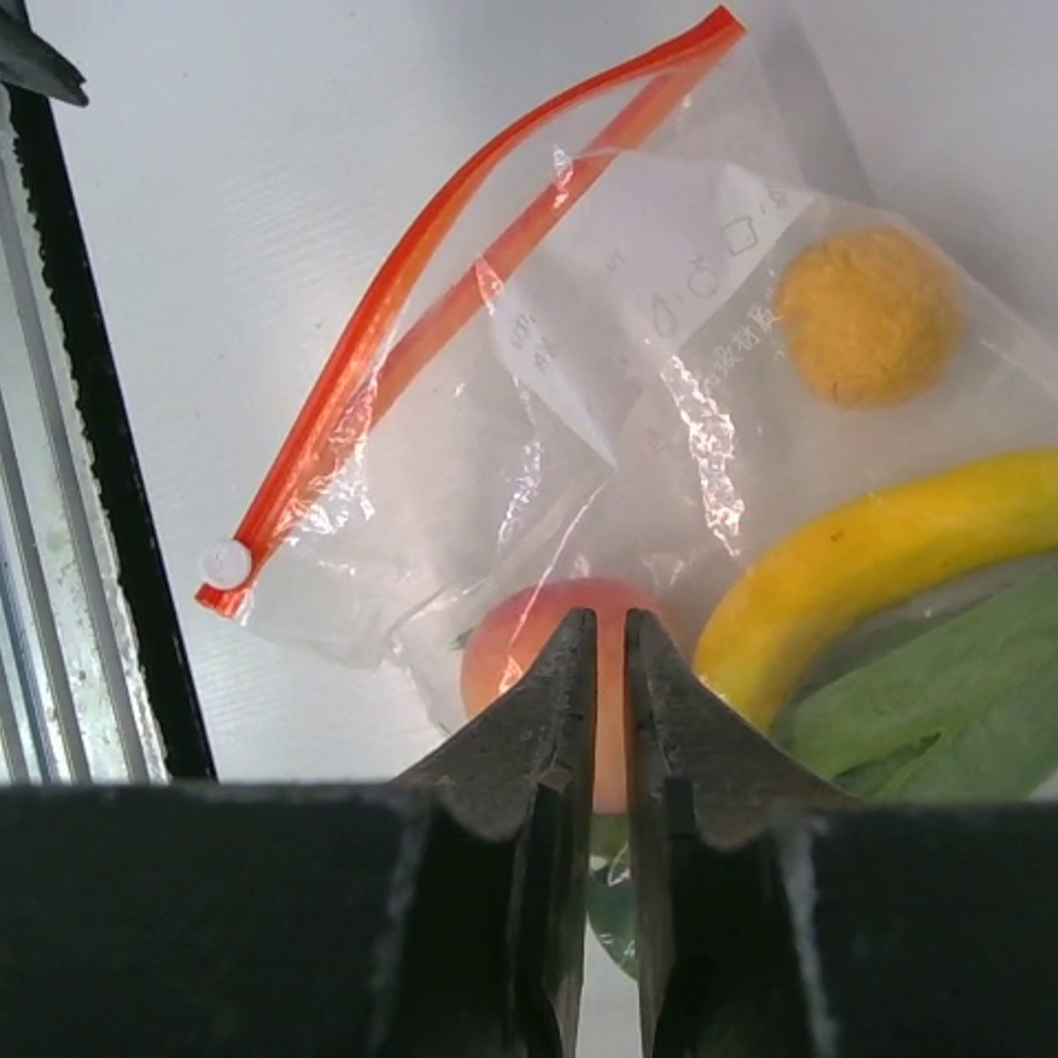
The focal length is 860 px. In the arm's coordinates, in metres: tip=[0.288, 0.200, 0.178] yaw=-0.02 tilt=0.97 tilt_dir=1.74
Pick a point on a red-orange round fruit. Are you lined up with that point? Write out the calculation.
Red-orange round fruit: at (510, 638)
Spot straight below the gripper: (717, 603)
Gap right in the picture ≈ -0.060 m
Gap up in the picture ≈ -0.010 m
Picture right, in the arm's axes = (cos(yaw), sin(yaw)) = (cos(-0.02), sin(-0.02)) = (1.000, -0.020)
Picture up, in the arm's axes = (-sin(yaw), cos(yaw)) = (0.020, 1.000)
Move = gap right × picture right + gap up × picture up = -0.060 × (1.000, -0.020) + (-0.010) × (0.020, 1.000) = (-0.060, -0.009) m
Goal = tip + move = (0.288, 0.200) + (-0.060, -0.009) = (0.228, 0.191) m
Length of the move = √((-0.060)² + (-0.009)²) = 0.061 m
Lined up (within 0.02 m)? 0.061 ≥ 0.02, so no
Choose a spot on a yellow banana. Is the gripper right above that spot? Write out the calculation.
Yellow banana: at (898, 541)
Spot straight below the gripper: (717, 603)
Gap right in the picture ≈ 0.056 m
Gap up in the picture ≈ 0.019 m
Picture right, in the arm's axes = (cos(yaw), sin(yaw)) = (cos(-0.02), sin(-0.02)) = (1.000, -0.020)
Picture up, in the arm's axes = (-sin(yaw), cos(yaw)) = (0.020, 1.000)
Move = gap right × picture right + gap up × picture up = 0.056 × (1.000, -0.020) + 0.019 × (0.020, 1.000) = (0.056, 0.018) m
Goal = tip + move = (0.288, 0.200) + (0.056, 0.018) = (0.344, 0.218) m
Length of the move = √(0.056² + 0.018²) = 0.059 m
Lined up (within 0.02 m)? 0.059 ≥ 0.02, so no
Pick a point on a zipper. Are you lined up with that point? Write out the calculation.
Zipper: at (349, 402)
Spot straight below the gripper: (717, 603)
Gap right in the picture ≈ -0.101 m
Gap up in the picture ≈ 0.060 m
Picture right, in the arm's axes = (cos(yaw), sin(yaw)) = (cos(-0.02), sin(-0.02)) = (1.000, -0.020)
Picture up, in the arm's axes = (-sin(yaw), cos(yaw)) = (0.020, 1.000)
Move = gap right × picture right + gap up × picture up = -0.101 × (1.000, -0.020) + 0.060 × (0.020, 1.000) = (-0.100, 0.062) m
Goal = tip + move = (0.288, 0.200) + (-0.100, 0.062) = (0.188, 0.262) m
Length of the move = √((-0.100)² + 0.062²) = 0.118 m
Lined up (within 0.02 m)? 0.118 ≥ 0.02, so no
